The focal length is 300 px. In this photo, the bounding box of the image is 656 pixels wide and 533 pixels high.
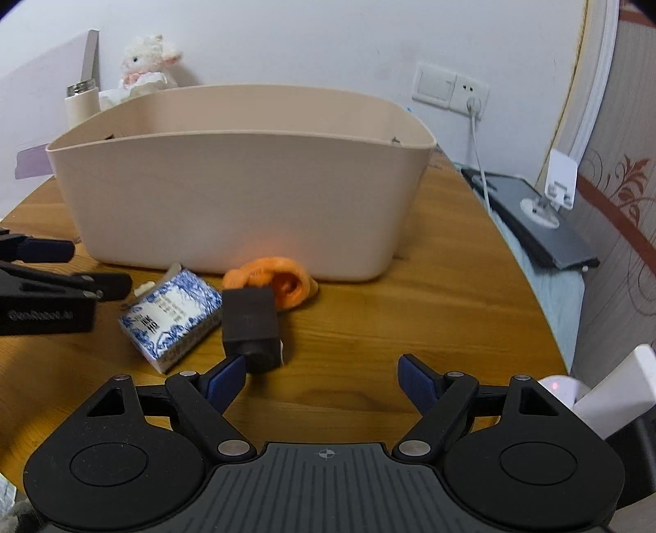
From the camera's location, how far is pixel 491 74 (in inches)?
19.10

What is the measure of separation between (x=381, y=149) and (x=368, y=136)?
0.188m

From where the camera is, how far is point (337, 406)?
17.1 cm

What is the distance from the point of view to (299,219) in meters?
0.185

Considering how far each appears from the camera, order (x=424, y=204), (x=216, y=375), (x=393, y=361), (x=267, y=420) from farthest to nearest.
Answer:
(x=424, y=204) > (x=393, y=361) > (x=267, y=420) > (x=216, y=375)

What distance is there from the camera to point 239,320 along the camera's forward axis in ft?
0.551

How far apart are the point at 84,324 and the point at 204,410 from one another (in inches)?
4.28

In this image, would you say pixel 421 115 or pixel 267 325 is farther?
pixel 421 115

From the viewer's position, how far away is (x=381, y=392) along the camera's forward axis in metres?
0.180

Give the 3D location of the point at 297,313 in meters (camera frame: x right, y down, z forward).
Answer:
(-0.020, 0.018, 0.217)

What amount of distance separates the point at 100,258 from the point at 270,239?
0.161 m

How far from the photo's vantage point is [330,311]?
8.75 inches

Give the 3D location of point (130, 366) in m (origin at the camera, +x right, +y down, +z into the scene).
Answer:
(-0.127, 0.051, 0.167)

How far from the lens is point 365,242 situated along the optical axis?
0.204 m

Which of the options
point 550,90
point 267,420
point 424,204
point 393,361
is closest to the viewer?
point 267,420

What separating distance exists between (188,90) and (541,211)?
652 millimetres

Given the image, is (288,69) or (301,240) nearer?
(301,240)

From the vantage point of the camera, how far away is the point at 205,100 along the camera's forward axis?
0.945 ft

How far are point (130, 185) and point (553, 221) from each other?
690mm

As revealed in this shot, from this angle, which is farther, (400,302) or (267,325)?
(400,302)

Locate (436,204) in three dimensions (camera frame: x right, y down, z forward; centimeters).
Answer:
(14.5, -10.9, 37.1)

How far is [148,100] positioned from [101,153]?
0.200 m

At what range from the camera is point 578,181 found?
547 millimetres
